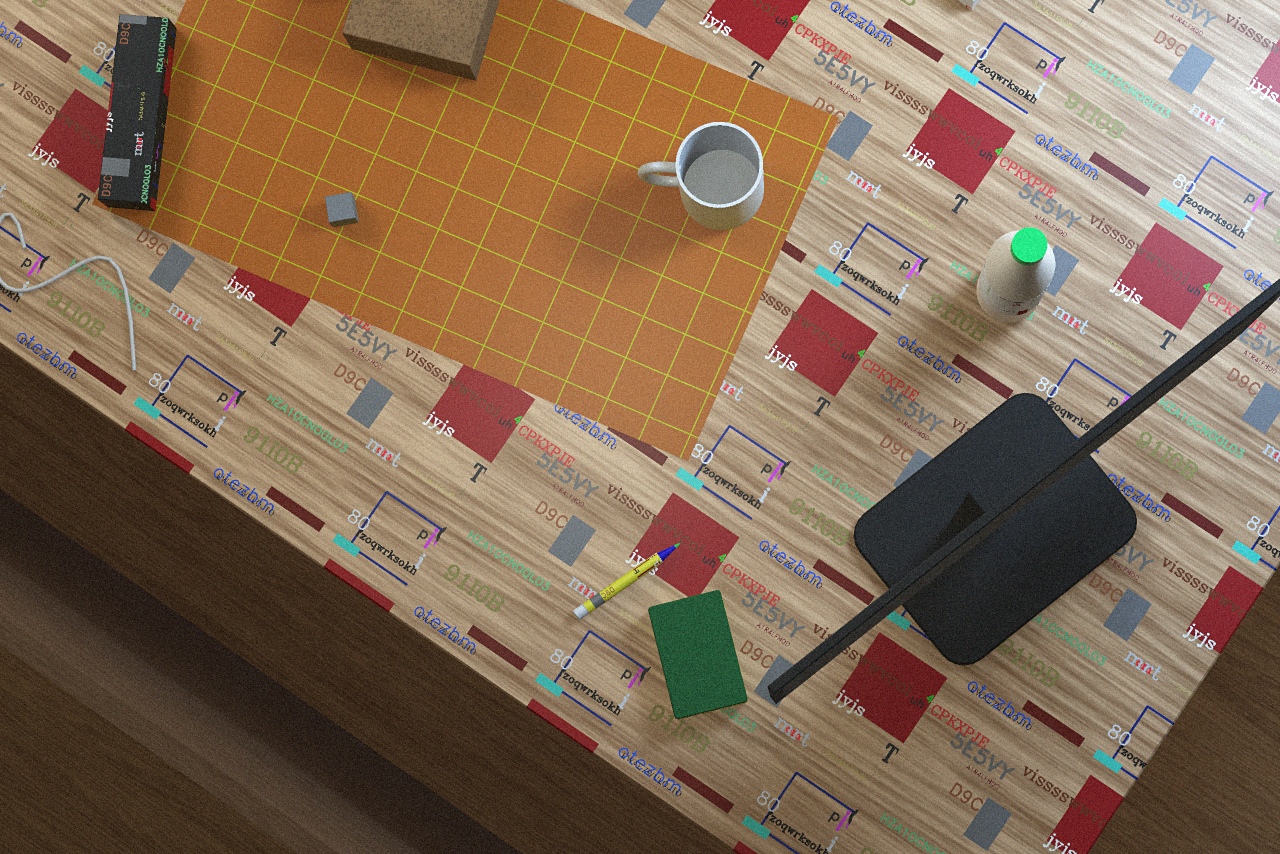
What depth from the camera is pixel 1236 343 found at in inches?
103.34

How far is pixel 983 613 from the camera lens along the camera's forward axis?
8.523ft

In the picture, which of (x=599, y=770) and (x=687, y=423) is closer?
(x=687, y=423)

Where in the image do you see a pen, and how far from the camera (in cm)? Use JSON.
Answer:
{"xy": [623, 582], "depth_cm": 261.7}

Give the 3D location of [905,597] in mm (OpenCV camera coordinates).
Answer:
(216, 139, 2330)

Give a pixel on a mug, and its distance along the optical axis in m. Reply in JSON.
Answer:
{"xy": [714, 175], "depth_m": 2.664}

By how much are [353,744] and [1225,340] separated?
1.43 m

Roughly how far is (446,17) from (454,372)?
328 mm

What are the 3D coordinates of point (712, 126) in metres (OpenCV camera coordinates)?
(0.065, -0.270, 2.568)

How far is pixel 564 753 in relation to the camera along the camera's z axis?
346.7 cm

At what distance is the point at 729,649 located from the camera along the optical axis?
8.491 feet

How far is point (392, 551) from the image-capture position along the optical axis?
2.64 metres

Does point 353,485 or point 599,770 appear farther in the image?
point 599,770

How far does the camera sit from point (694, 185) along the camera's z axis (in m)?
2.66

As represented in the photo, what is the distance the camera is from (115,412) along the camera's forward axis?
267.2 cm

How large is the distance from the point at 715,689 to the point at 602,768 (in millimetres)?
903

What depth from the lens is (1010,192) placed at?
8.702 ft

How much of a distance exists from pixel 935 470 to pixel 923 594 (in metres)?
0.11
